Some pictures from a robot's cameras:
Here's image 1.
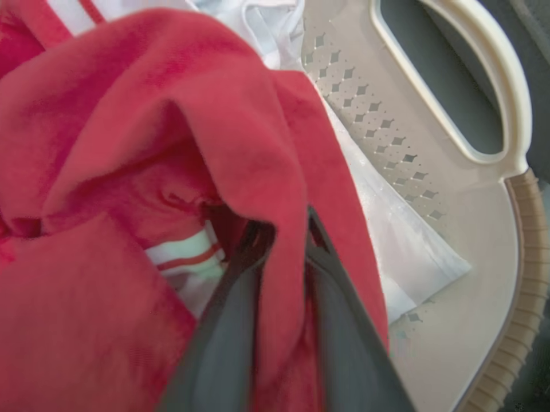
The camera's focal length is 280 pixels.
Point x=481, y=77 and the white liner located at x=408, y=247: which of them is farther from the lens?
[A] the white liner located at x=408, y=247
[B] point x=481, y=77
[B] point x=481, y=77
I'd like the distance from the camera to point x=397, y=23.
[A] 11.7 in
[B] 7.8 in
[A] 11.7 in
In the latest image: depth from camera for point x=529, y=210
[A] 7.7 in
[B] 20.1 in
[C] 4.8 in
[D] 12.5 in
[C] 4.8 in
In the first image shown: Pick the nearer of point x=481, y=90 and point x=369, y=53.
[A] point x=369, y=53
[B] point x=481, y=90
[A] point x=369, y=53
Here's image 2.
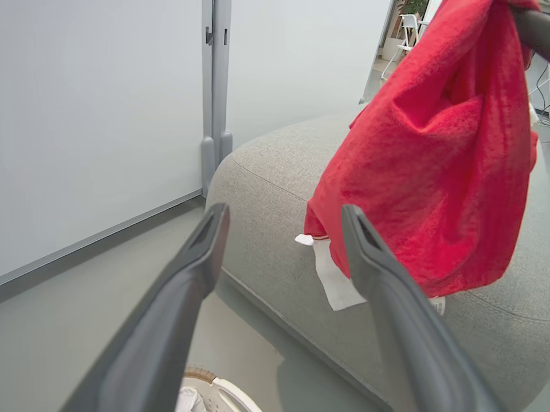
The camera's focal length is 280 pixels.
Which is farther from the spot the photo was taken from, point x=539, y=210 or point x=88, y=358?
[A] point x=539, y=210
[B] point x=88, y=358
[B] point x=88, y=358
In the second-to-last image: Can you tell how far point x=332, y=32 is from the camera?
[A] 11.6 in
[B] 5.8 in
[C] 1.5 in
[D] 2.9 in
[B] 5.8 in
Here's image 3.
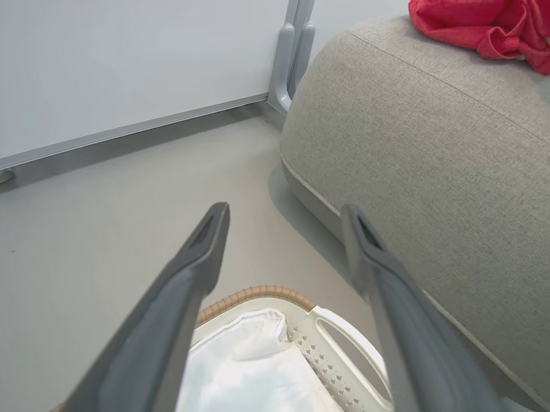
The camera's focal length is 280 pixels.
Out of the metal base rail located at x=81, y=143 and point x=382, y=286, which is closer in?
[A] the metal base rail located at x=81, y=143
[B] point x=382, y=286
[B] point x=382, y=286
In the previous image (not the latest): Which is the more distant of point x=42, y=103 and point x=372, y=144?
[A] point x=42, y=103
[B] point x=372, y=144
[A] point x=42, y=103
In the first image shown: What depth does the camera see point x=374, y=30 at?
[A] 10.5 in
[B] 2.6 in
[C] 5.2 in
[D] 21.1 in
[C] 5.2 in
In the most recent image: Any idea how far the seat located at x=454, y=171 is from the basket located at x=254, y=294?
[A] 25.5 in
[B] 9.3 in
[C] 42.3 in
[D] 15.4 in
[B] 9.3 in
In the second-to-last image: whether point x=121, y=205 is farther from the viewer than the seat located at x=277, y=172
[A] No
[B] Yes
[B] Yes
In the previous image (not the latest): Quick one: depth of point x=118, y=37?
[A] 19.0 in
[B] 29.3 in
[A] 19.0 in
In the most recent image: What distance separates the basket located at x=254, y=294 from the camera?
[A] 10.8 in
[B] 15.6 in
[A] 10.8 in
